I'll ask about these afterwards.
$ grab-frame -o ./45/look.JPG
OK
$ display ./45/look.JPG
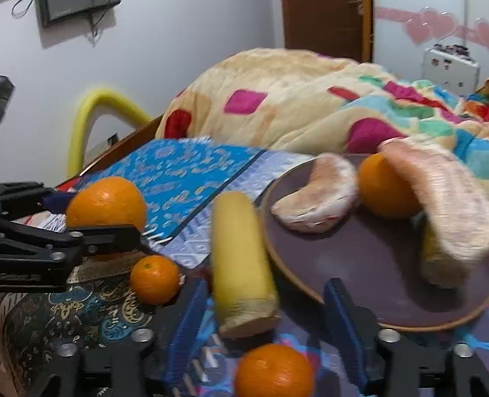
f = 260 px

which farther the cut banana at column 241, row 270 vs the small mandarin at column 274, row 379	The cut banana.
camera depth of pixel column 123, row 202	6.5 in.
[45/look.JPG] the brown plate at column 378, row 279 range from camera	5.7 in.
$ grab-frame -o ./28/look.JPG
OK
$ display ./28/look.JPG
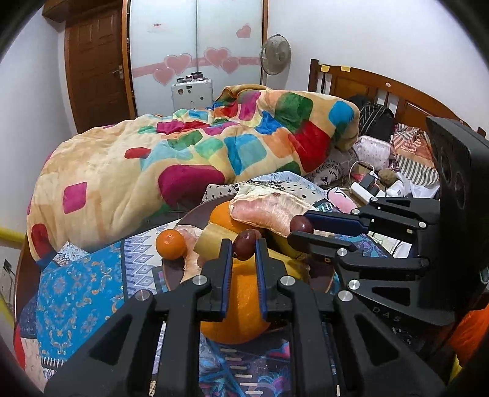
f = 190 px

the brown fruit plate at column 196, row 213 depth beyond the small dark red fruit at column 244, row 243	5.0 in.
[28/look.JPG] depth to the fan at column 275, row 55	51.7 in.
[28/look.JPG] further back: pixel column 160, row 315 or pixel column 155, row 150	Pixel column 155, row 150.
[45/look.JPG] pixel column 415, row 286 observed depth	5.3 in.
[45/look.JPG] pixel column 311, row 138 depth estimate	17.2 in.
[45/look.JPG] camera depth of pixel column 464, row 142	14.4 in.
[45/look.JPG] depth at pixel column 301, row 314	5.6 in.
